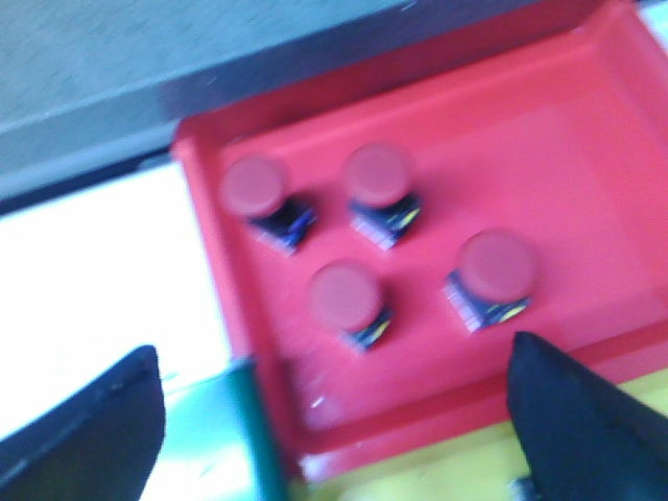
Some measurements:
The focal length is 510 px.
Distance of point (21, 53) from camera < 20cm? nope
I'm trying to tell which is farther from the camera, point (193, 332) or point (535, 375). point (193, 332)
At what distance from the camera does point (88, 151) appear? Give it in cm. about 35.2cm
Quick one: depth of point (187, 54)? Give it in cm. about 29.3cm
